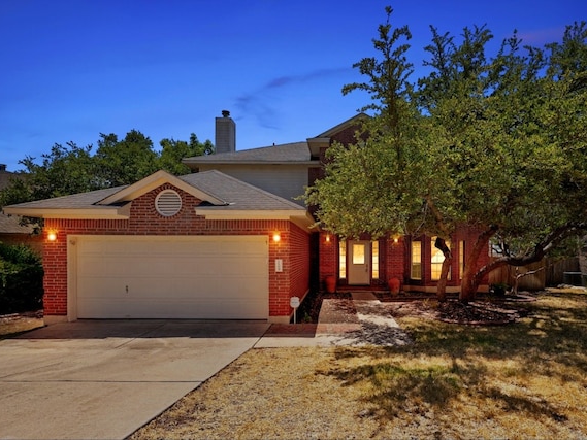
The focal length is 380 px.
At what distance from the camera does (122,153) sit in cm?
2186

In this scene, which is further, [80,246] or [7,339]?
[80,246]

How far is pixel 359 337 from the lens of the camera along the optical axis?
8.47m

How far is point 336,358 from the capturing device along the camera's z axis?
22.8 feet

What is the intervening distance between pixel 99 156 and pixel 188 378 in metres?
16.9

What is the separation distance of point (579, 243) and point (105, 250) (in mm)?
17225

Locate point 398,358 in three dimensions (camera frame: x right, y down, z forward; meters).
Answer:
(1.89, 2.48, 6.85)

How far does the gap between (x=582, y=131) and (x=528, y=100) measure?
5.05 ft

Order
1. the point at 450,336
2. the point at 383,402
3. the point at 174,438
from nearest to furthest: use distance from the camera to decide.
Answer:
the point at 174,438 → the point at 383,402 → the point at 450,336

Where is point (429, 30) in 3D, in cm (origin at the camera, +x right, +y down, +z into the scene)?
(450, -627, 1258)

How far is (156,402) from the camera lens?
5.01 m

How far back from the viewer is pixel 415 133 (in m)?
8.91

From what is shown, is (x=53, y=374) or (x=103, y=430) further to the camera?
(x=53, y=374)

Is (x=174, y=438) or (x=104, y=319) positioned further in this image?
(x=104, y=319)

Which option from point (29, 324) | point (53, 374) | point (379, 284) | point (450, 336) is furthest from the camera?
point (379, 284)

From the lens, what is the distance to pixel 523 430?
13.6 feet

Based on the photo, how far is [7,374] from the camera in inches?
245

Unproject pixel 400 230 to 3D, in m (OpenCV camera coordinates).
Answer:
(3.04, 0.29, 10.78)

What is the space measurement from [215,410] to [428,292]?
1235 cm

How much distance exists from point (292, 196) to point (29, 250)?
10.1m

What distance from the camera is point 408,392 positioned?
5.23 m

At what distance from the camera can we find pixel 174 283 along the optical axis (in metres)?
10.2

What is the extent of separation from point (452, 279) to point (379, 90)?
33.8 ft
